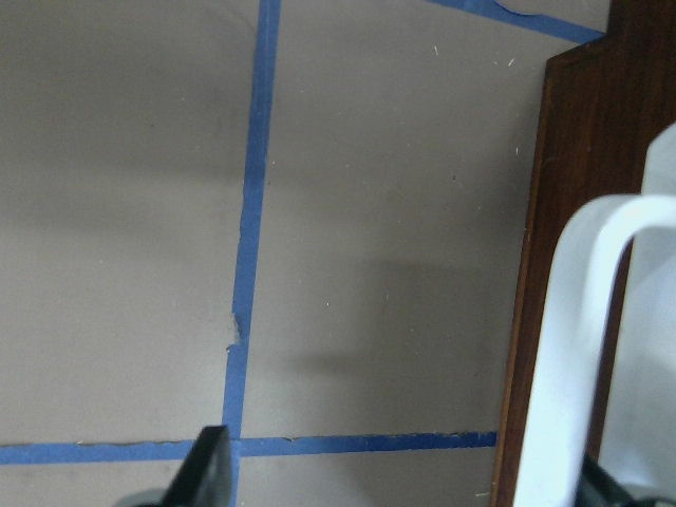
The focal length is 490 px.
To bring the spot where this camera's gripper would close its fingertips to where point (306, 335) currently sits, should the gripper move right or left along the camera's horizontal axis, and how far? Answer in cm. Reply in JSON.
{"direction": "left", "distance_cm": 3.0}

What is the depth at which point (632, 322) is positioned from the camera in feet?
0.607

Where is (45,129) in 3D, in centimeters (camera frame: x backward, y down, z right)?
(-21.0, -5.2, -12.9)

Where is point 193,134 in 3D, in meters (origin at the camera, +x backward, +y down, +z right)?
(-0.228, -0.054, -0.070)

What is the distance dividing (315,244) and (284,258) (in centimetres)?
1.7

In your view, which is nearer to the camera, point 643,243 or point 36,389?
point 643,243

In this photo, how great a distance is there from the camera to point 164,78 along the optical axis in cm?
22.1

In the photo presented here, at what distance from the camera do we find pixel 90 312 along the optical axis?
0.736ft

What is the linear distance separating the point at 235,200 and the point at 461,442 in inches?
7.59

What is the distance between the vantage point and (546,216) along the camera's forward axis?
10.45 inches

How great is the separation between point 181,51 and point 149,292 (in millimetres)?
112

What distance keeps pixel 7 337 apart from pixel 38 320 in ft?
0.047

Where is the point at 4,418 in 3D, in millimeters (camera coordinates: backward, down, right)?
(-219, 76, -154)

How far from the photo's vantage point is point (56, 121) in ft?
0.692

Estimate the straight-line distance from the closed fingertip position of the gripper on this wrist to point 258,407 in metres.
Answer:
0.111

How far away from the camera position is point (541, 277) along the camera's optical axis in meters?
0.264

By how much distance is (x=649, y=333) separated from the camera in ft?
0.591

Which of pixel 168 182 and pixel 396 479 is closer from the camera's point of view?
pixel 168 182

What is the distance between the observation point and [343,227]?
0.255m

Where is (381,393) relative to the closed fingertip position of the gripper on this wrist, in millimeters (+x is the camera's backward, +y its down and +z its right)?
(-113, 20, 10)

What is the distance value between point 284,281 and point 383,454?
117mm

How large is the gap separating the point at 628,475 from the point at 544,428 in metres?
0.073

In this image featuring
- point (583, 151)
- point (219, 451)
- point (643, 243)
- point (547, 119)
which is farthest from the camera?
point (547, 119)

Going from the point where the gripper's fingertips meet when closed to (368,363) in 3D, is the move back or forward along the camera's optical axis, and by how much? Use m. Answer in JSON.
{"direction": "forward", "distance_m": 0.108}

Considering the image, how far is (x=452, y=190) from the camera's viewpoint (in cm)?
27.0

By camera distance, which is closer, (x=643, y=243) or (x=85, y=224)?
(x=643, y=243)

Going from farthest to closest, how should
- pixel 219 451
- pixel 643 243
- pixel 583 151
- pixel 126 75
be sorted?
1. pixel 583 151
2. pixel 126 75
3. pixel 643 243
4. pixel 219 451
